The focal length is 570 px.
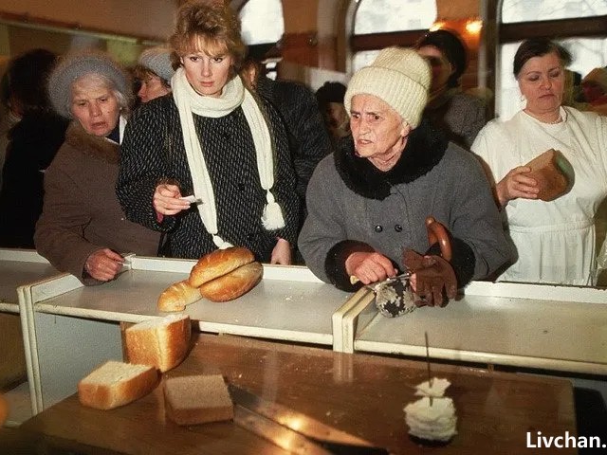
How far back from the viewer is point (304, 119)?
9.21ft

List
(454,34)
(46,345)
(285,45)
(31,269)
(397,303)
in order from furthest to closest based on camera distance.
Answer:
(285,45) → (454,34) → (31,269) → (46,345) → (397,303)

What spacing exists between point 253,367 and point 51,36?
242 inches

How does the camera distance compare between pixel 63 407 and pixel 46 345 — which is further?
pixel 46 345

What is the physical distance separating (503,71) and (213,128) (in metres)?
6.26

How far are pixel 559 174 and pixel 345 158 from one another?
0.81 meters

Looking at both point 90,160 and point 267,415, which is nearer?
point 267,415

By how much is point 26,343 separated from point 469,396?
5.31 feet

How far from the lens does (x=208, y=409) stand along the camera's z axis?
1.20 meters

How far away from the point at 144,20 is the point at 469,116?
619cm

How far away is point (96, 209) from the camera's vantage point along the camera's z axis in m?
2.53

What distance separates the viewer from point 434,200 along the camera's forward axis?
197 centimetres

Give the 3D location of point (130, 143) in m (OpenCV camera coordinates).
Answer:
(-0.70, -0.34, 2.29)

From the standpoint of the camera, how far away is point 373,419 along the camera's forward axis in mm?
1207

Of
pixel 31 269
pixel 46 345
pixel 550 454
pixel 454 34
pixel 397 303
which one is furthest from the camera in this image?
pixel 454 34

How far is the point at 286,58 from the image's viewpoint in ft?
27.0

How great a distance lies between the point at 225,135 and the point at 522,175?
119 cm

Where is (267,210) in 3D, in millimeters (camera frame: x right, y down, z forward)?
(-152, -71, 2426)

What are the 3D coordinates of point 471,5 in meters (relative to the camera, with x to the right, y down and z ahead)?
(2.18, -2.88, 7.40)

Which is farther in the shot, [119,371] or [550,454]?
[119,371]

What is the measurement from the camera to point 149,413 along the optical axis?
1282 millimetres

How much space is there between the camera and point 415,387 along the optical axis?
131 centimetres

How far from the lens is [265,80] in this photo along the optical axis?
9.04 feet
